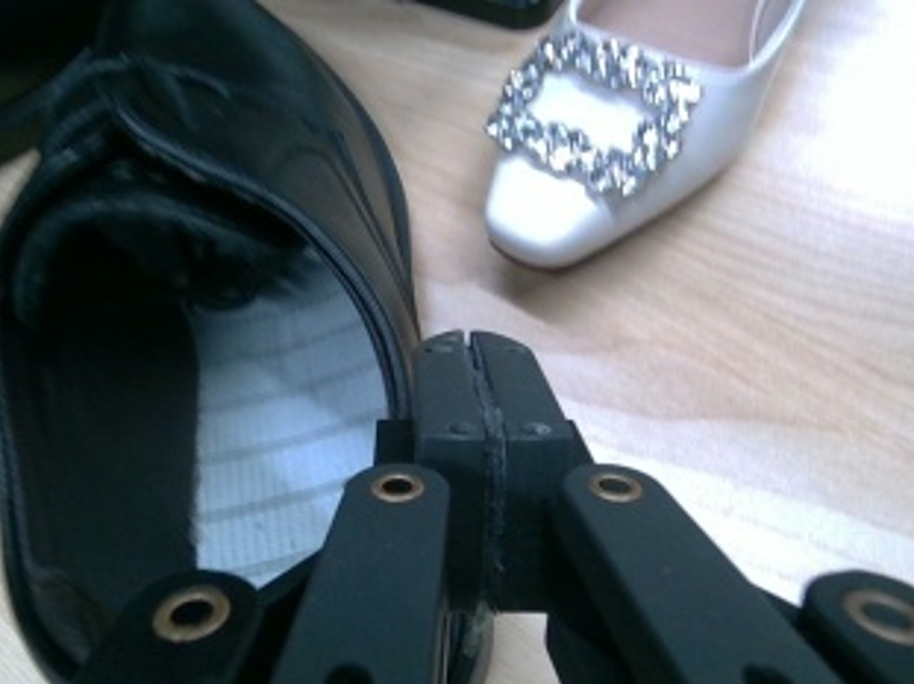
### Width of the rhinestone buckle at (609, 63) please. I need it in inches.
About 2.2 inches, judging by the image.

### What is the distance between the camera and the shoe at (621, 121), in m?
Somewhere near 0.183 metres.

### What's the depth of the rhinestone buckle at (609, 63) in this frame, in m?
Looks like 0.187 metres.

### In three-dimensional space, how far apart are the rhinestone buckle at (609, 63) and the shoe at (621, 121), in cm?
roughly 1.9 centimetres

